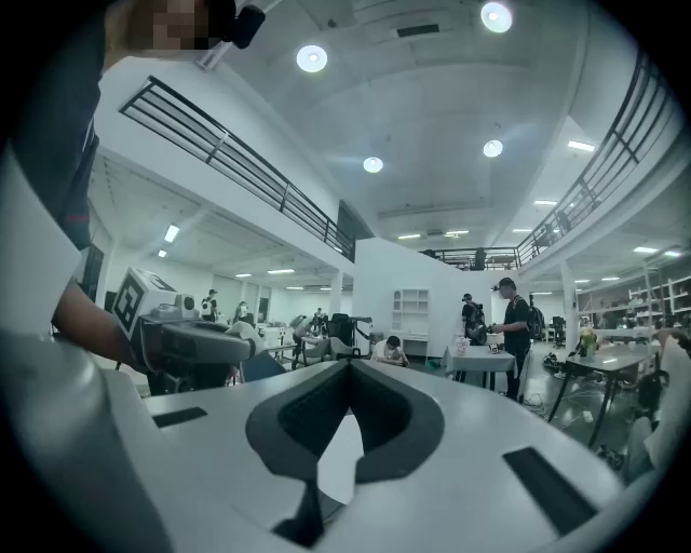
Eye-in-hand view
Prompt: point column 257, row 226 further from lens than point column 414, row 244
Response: Nope

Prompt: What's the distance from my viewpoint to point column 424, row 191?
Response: Roughly 21.3 feet.

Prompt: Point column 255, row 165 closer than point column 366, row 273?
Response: Yep

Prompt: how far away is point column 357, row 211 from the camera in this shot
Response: That's 25.4 feet.

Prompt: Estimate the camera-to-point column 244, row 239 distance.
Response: Looks like 13.2 feet.

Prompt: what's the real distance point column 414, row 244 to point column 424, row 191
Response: Looks like 13.9 feet.

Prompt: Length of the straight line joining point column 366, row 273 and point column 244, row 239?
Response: About 13.7 feet.

